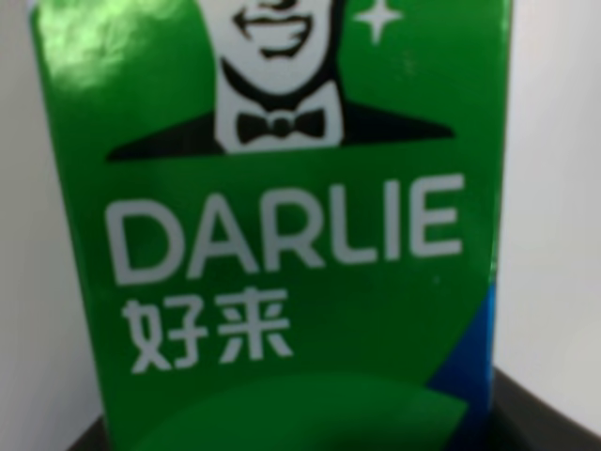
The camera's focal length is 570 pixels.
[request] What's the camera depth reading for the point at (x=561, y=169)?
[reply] 0.182 meters
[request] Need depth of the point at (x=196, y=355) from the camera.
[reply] 0.075 meters
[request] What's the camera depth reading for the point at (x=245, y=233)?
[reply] 0.071 meters
